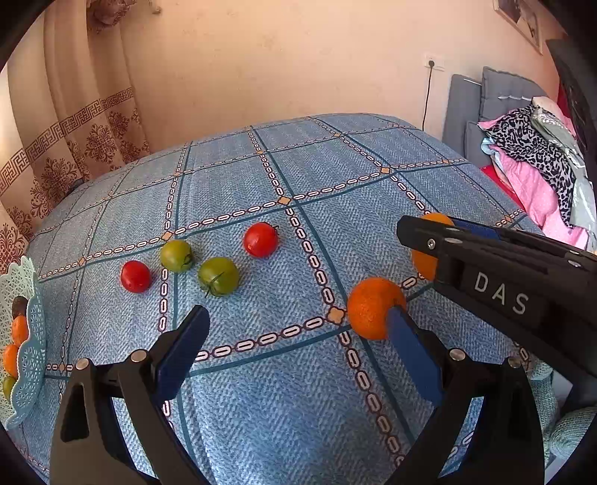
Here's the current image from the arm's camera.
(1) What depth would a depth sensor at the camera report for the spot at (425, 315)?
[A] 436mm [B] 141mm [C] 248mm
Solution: B
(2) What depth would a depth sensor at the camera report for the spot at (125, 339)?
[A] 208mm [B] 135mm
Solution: B
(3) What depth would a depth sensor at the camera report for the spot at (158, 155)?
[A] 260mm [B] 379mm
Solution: B
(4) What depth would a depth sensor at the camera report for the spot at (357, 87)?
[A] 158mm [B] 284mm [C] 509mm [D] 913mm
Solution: D
